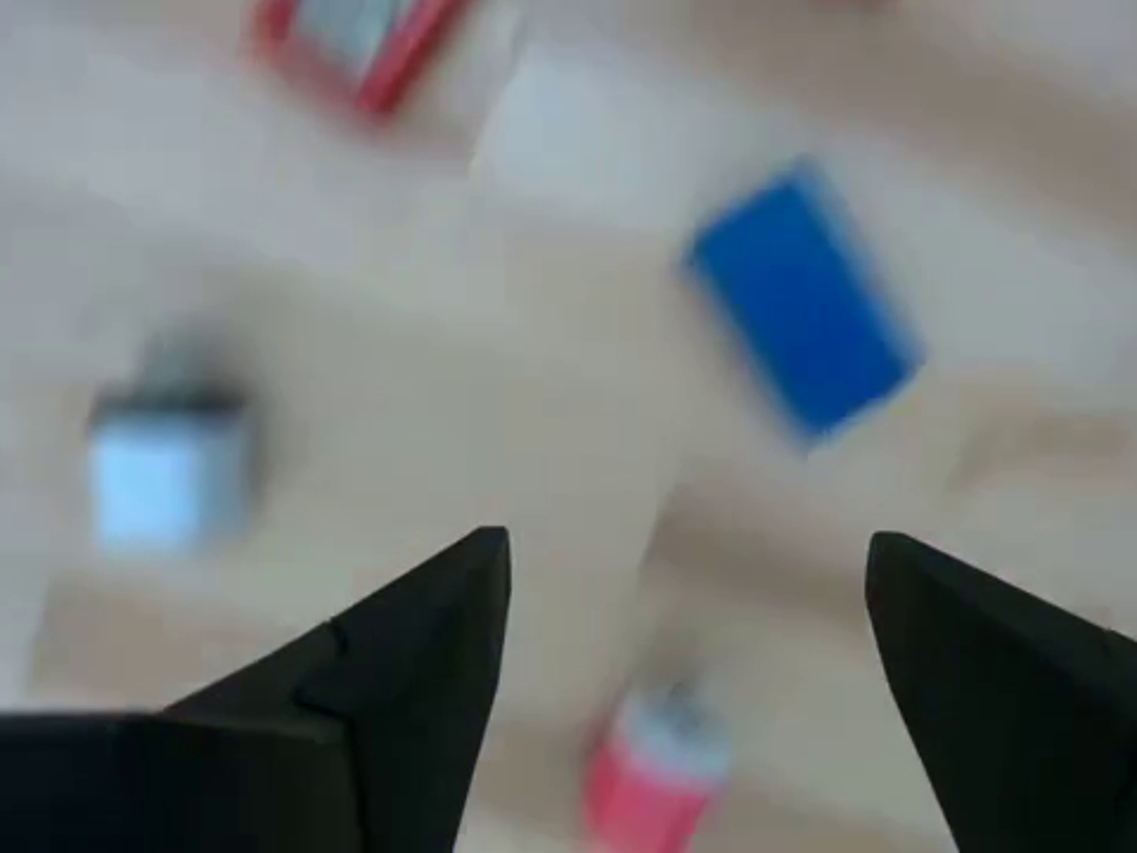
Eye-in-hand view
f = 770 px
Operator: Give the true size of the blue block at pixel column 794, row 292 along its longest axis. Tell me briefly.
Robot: Along its longest axis, the blue block at pixel column 794, row 292 measures 59 millimeters.
